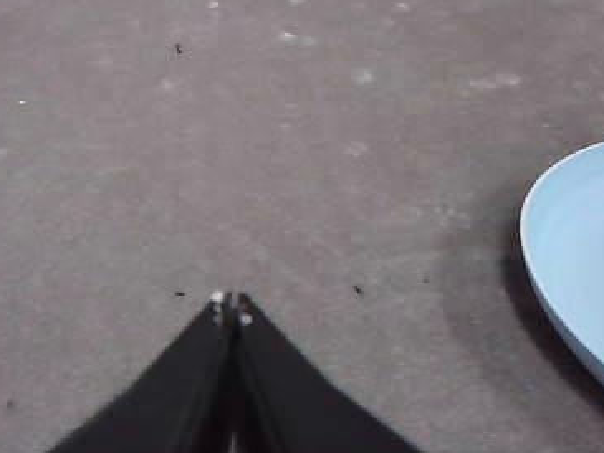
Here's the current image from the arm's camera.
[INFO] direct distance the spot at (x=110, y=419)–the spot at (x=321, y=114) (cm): 35.8
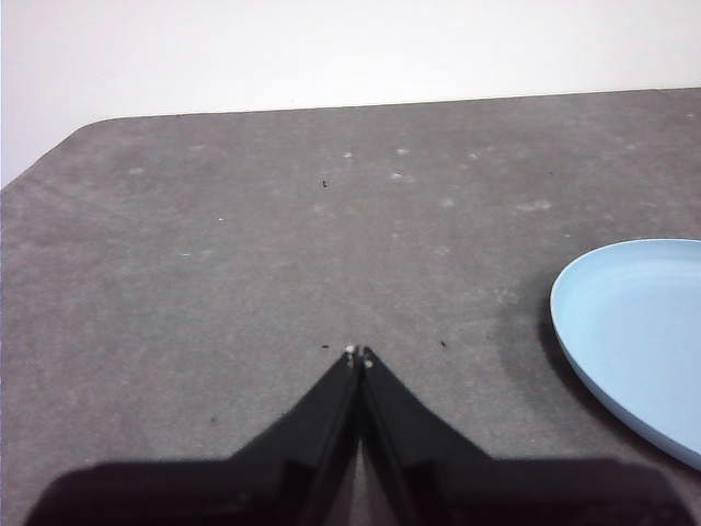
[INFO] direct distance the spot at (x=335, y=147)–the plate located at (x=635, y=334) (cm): 40.8
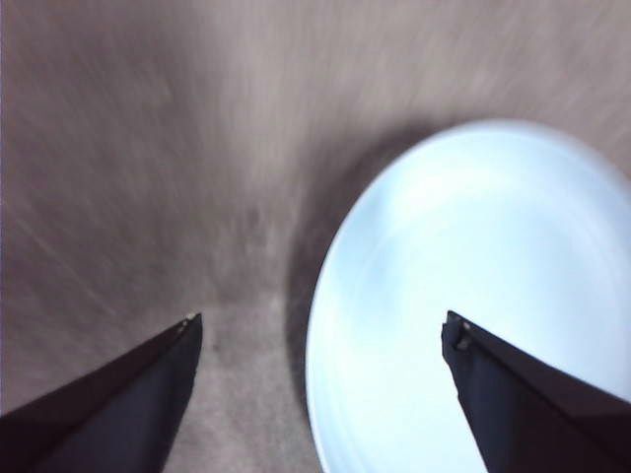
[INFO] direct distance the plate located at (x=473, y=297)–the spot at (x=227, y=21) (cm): 16.9
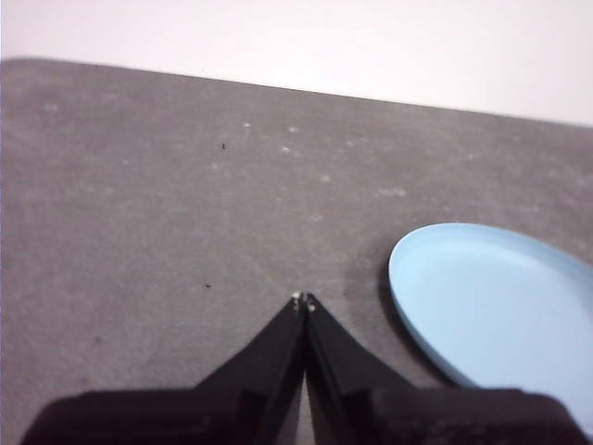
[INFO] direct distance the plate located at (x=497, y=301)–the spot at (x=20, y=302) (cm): 34.2
